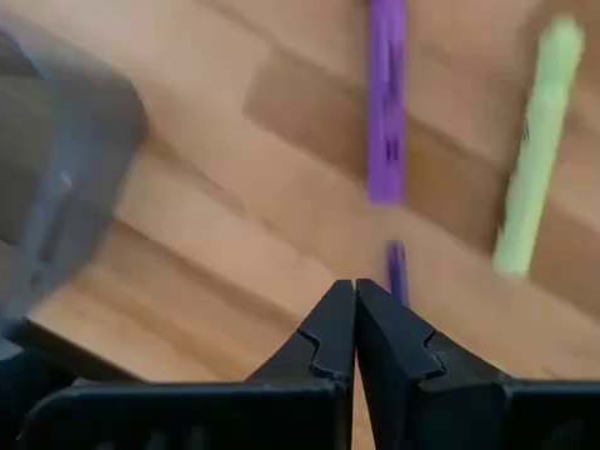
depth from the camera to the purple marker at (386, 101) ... 7.7 inches.
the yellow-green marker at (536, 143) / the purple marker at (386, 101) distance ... 3.1 inches.
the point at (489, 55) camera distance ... 7.7 inches.
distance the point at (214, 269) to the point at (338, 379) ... 7.7 inches.
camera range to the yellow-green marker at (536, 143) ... 7.7 inches.
